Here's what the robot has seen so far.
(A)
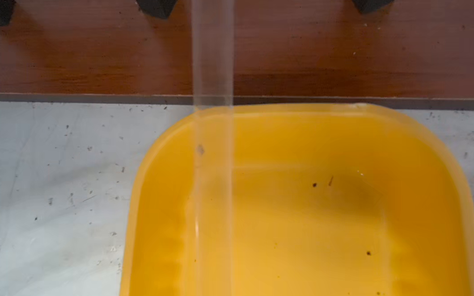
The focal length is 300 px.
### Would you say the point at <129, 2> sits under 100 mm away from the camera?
no

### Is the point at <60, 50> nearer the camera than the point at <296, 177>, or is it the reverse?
the point at <296, 177>

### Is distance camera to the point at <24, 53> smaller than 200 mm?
no

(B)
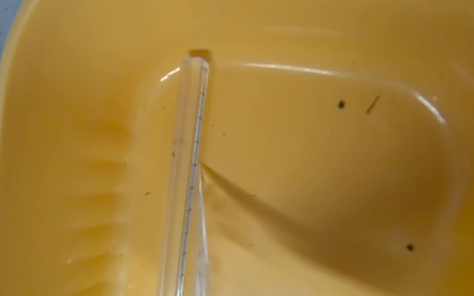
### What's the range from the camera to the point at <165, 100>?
approx. 146 mm

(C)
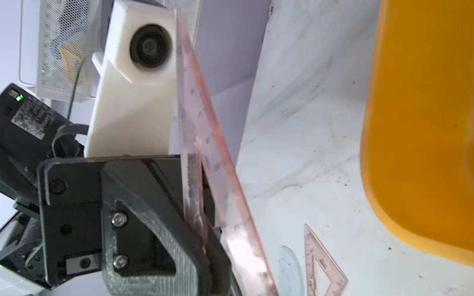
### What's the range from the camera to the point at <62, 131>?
approx. 207 mm

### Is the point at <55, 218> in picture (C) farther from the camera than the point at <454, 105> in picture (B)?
yes

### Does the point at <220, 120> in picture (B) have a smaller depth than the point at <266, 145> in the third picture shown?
yes

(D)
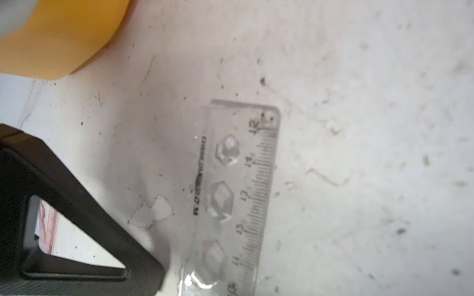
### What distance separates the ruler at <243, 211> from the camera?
approx. 98 mm

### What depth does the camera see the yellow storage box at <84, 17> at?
approx. 146 mm

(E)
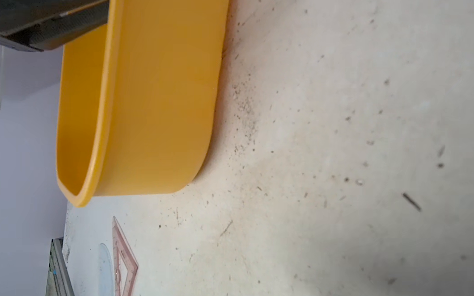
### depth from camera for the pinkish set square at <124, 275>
approx. 268 mm

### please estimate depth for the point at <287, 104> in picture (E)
approx. 137 mm

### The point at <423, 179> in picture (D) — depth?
approx. 66 mm

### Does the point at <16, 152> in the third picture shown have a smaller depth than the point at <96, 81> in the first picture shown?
yes

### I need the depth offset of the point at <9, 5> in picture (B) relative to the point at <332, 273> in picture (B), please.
approx. 76 mm

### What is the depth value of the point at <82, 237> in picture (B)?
approx. 133 mm

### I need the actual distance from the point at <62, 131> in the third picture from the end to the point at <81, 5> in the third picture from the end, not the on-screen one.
approx. 389 mm

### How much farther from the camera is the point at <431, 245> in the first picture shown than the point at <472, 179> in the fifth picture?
79 mm

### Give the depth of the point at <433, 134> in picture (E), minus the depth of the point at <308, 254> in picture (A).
-107 mm

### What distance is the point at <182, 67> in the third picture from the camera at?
approx. 133 mm

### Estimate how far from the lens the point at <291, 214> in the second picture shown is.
approx. 126 mm

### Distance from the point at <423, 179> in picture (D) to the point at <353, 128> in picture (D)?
approx. 18 mm

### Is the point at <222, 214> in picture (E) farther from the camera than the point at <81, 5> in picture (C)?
no

